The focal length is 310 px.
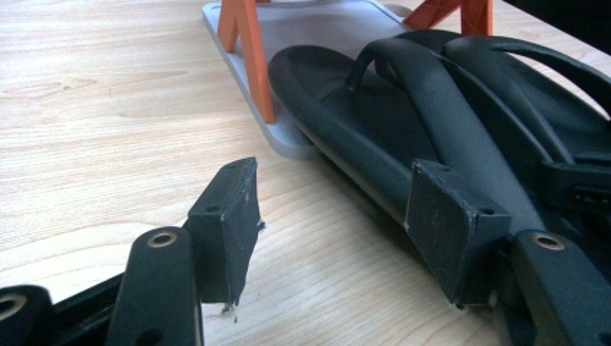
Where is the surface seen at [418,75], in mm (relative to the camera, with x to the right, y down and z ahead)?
(62, -54, 172)

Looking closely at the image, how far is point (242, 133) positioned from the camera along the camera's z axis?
239mm

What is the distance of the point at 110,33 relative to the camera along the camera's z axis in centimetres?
31.6

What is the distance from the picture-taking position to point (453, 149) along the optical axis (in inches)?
5.68

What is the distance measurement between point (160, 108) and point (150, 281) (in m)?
0.220

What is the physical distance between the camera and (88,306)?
0.063 meters

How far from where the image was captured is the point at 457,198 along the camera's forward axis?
0.079m

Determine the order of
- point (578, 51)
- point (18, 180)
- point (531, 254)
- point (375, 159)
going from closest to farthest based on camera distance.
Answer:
point (531, 254)
point (375, 159)
point (18, 180)
point (578, 51)

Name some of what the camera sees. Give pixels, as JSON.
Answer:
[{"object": "grey base plate", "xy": [238, 43]}]

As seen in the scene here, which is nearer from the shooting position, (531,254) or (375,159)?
(531,254)

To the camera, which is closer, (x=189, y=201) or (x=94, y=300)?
(x=94, y=300)

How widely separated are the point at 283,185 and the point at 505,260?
0.499 ft

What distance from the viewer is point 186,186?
19.9 centimetres

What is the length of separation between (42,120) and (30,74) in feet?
0.223

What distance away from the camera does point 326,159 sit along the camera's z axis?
231mm

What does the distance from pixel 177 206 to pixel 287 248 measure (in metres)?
0.071

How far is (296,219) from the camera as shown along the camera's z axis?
19.2cm

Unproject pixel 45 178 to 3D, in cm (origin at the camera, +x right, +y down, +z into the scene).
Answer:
(-16.0, 0.3, 19.0)
